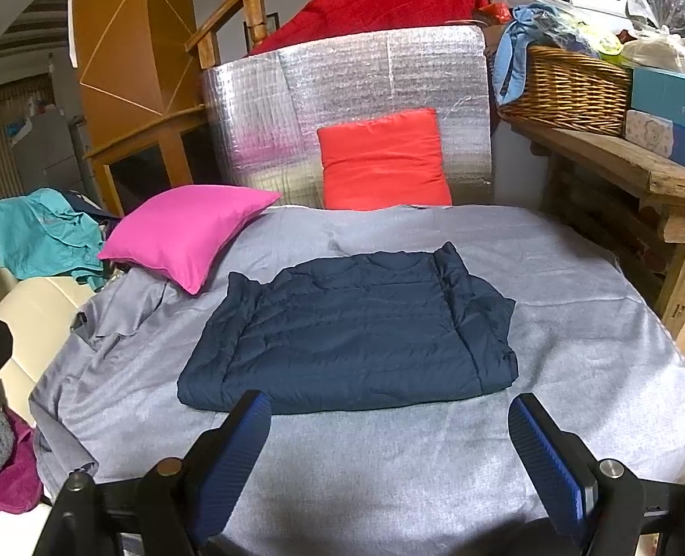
When pixel (455,197) and pixel (639,389) are compared by camera distance, the farther is pixel (455,197).
Looking through the camera, pixel (607,190) is about 34.1 in away.
Pixel (589,463) lies at a distance from pixel (639,389) of about 17.9 in.
The depth of pixel (589,463) is 2.6 in.
The estimated depth of pixel (292,162) from the camera is 50.4 in.
As for pixel (298,168) and pixel (199,279), the farther away is pixel (298,168).
Measured in 3D, the distance from pixel (199,279) to pixel (292,162) is 26.5 in.
